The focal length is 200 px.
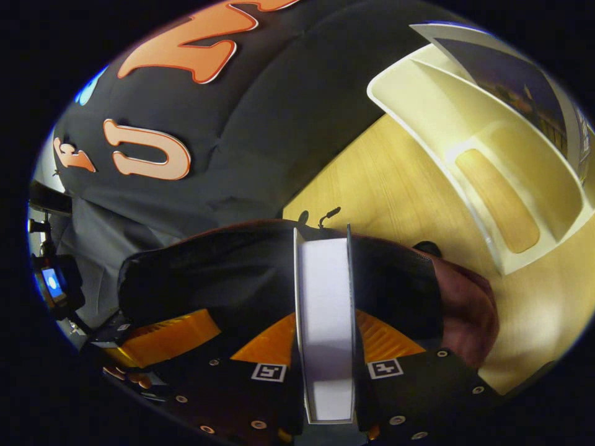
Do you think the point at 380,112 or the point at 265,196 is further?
the point at 265,196

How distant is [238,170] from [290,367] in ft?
1.780

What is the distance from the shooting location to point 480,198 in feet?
0.564

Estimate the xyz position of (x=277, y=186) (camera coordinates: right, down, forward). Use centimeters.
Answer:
(-6.4, -12.8, 61.8)

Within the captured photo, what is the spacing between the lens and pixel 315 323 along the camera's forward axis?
0.106 meters

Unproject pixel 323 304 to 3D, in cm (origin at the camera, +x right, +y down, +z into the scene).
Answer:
(1.4, 5.5, 10.9)

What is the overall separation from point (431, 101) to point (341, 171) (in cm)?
33.6

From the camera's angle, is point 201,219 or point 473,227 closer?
point 473,227

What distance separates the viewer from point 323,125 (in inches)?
15.95

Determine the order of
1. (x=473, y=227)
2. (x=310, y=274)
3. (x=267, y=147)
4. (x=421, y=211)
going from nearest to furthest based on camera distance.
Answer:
(x=310, y=274) → (x=473, y=227) → (x=421, y=211) → (x=267, y=147)

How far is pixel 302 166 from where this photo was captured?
21.16 inches

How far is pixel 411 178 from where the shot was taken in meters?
0.296

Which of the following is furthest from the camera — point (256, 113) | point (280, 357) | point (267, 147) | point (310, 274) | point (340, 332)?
point (267, 147)

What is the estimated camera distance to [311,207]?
1.875 ft

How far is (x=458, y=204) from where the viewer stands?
209mm

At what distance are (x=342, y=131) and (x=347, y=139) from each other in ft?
0.124

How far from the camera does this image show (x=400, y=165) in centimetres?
32.4

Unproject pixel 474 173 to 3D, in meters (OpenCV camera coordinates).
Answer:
(0.233, -0.079, 0.183)

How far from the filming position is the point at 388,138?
370mm

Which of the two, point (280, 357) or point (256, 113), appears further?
point (256, 113)

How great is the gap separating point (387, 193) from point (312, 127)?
23.6 centimetres

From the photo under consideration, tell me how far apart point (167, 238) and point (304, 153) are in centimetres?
70.7

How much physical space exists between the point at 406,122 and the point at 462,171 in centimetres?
11.3
